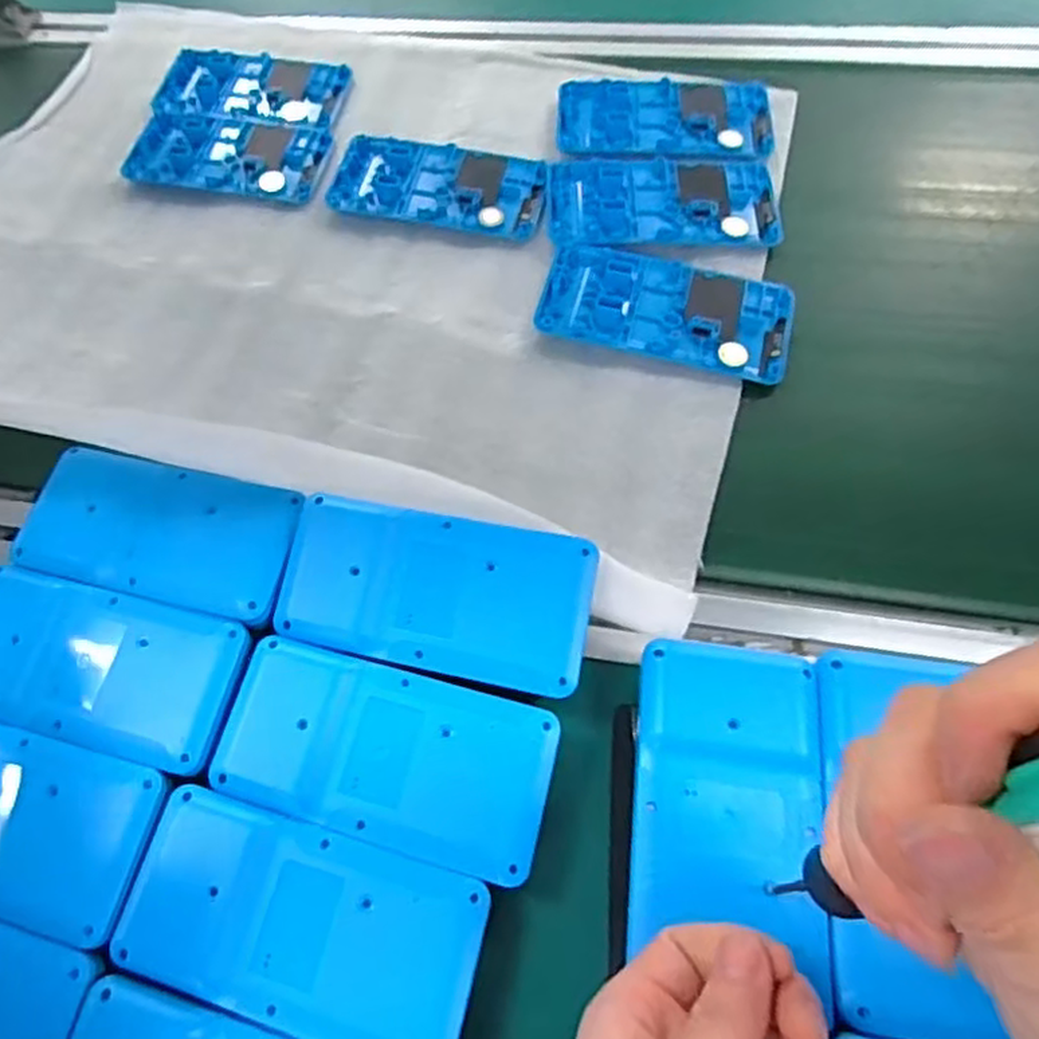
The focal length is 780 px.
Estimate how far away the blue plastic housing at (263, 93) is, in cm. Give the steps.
Edges: (163, 79), (347, 97)
Actual size ≈ 13.4 cm
Size in the image = sqrt((347 - 163)^2 + (97 - 79)^2) = 185 px
Depth = focal length * actual size / size in the image = 780 * 13.4 / 185 = 56.5 cm
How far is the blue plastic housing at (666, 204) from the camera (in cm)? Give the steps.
Edges: (548, 201), (779, 206)
Actual size ≈ 14.2 cm
Size in the image = sqrt((779 - 548)^2 + (206 - 201)^2) = 231 px
Depth = focal length * actual size / size in the image = 780 * 14.2 / 231 = 47.9 cm
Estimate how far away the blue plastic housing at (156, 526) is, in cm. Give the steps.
Edges: (37, 497), (287, 561)
Actual size ≈ 12.6 cm
Size in the image = sqrt((287 - 37)^2 + (561 - 497)^2) = 258 px
Depth = focal length * actual size / size in the image = 780 * 12.6 / 258 = 38.1 cm
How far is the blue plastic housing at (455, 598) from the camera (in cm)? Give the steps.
Edges: (288, 562), (589, 623)
Actual size ≈ 13.8 cm
Size in the image = sqrt((589 - 288)^2 + (623 - 562)^2) = 307 px
Depth = focal length * actual size / size in the image = 780 * 13.8 / 307 = 35.1 cm
